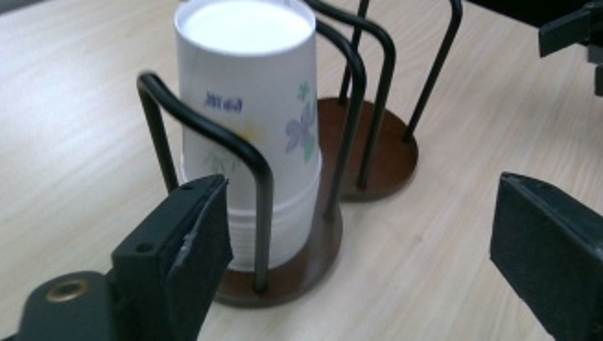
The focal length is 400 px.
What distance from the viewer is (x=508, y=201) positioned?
3.57 inches

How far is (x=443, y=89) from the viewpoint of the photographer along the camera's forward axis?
1.269 ft

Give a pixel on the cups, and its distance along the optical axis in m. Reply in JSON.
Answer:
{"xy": [249, 118], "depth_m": 0.154}

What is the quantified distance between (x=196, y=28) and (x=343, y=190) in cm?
15.9

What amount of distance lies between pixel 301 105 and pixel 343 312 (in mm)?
129

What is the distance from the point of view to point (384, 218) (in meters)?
0.276

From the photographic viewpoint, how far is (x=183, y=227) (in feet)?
0.253

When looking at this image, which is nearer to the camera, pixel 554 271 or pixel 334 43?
pixel 554 271

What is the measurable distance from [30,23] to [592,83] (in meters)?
0.585

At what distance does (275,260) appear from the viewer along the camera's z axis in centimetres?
22.7

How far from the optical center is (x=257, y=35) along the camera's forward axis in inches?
5.83

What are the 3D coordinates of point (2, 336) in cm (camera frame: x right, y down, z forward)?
(-15.2, 8.5, 21.0)

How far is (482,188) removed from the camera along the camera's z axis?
11.88 inches

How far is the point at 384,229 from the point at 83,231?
192 mm

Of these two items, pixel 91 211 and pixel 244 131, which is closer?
pixel 244 131

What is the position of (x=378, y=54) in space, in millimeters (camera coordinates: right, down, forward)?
(82, -123, 421)

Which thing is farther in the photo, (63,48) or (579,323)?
(63,48)

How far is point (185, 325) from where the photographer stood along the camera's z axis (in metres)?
0.075
